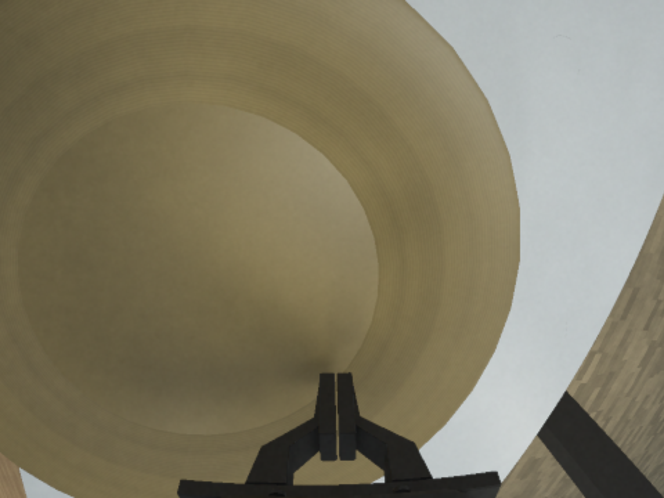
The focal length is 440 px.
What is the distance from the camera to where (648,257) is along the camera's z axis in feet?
4.890

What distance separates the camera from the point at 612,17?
13.9 centimetres

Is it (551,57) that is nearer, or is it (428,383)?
(551,57)

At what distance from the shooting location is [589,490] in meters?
0.976

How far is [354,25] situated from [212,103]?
0.047 metres

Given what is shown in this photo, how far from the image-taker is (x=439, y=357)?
16.6 centimetres

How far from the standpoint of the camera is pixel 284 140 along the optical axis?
0.431ft

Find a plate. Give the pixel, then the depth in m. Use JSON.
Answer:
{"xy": [201, 233], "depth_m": 0.137}

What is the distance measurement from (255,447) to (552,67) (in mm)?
198

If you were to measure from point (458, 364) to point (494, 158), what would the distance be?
8.3 cm

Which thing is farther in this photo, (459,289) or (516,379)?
(516,379)

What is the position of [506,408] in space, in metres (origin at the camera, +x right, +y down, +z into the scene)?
(0.094, 0.086, 0.213)

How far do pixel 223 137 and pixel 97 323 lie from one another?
80mm

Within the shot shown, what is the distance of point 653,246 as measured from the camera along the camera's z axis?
58.08 inches

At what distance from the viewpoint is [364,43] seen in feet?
0.372

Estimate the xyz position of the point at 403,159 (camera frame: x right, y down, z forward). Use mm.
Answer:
(22, -28, 135)

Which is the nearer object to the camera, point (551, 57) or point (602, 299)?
point (551, 57)

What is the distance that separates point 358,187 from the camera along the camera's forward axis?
142 mm
